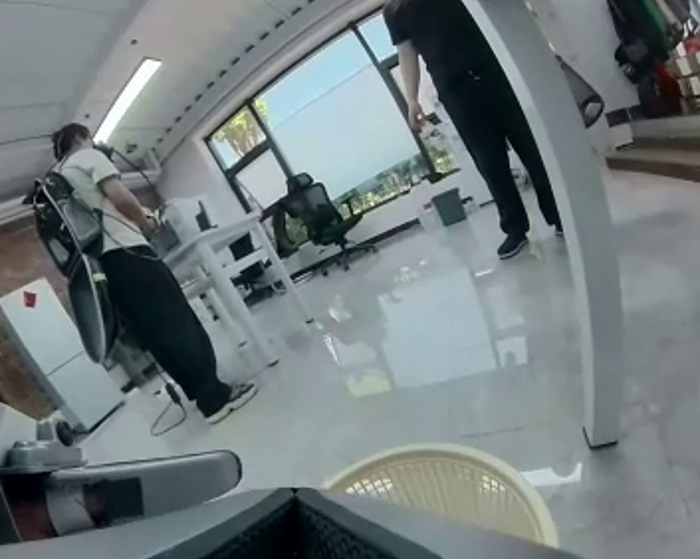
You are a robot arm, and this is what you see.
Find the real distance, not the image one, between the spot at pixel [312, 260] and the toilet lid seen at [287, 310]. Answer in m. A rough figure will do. I don't see any toilet lid in this image.
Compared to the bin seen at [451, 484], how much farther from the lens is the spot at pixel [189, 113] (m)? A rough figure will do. It's 3.4 m farther away.
